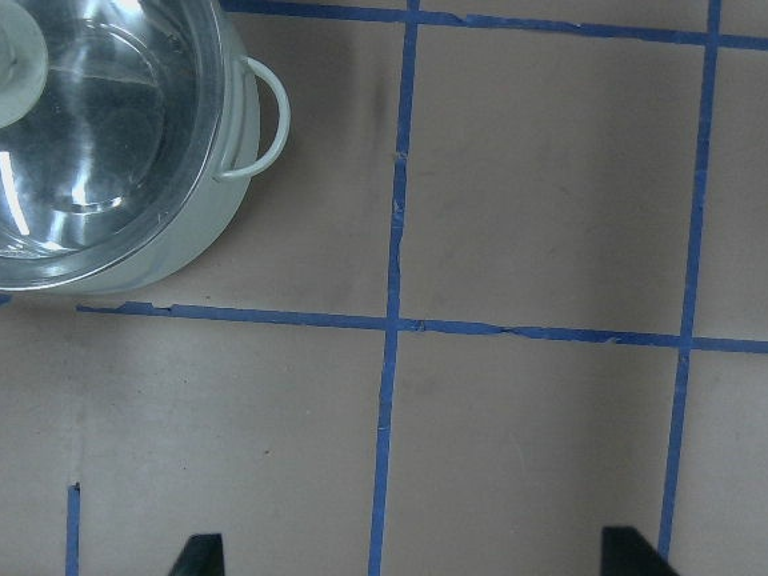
The lid seen at (76, 107), left or right of the fingertips, and how much, in millimetres?
left: 188
In camera terms, does the TCP go up or down to point at the lid seen at (76, 107)?
up
What's the approach-axis offset to the lid seen at (76, 107) from the fingertips, in millimetres?
237
